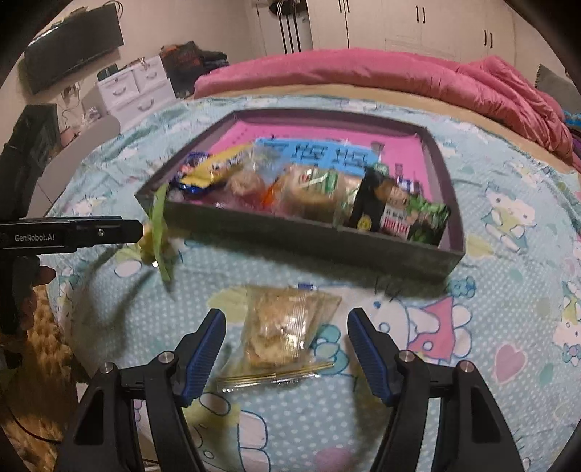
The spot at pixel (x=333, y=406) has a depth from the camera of 4.0 in.
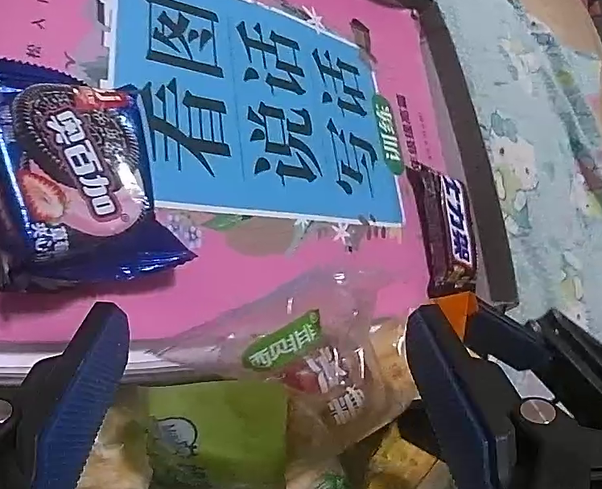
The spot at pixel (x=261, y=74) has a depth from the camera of 8.8 in.
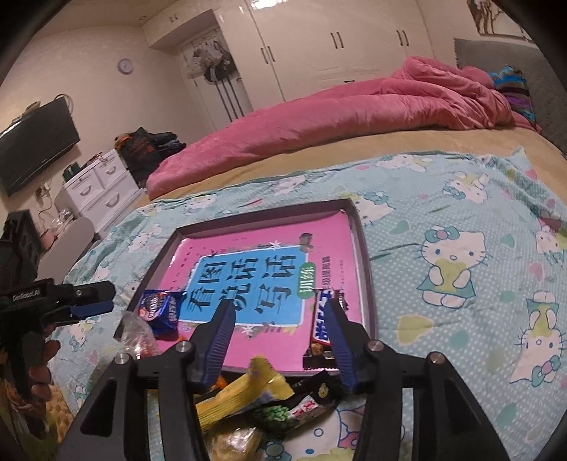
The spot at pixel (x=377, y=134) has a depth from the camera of 21.3 in.
